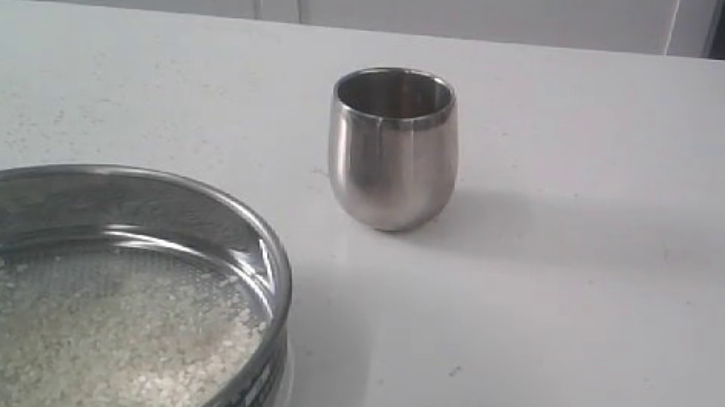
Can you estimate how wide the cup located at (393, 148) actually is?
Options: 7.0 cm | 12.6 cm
7.0 cm
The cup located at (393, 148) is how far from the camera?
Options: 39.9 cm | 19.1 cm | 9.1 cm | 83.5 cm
39.9 cm
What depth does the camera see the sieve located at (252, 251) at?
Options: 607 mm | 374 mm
374 mm
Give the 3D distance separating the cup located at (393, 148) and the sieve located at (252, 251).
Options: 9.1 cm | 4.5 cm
9.1 cm
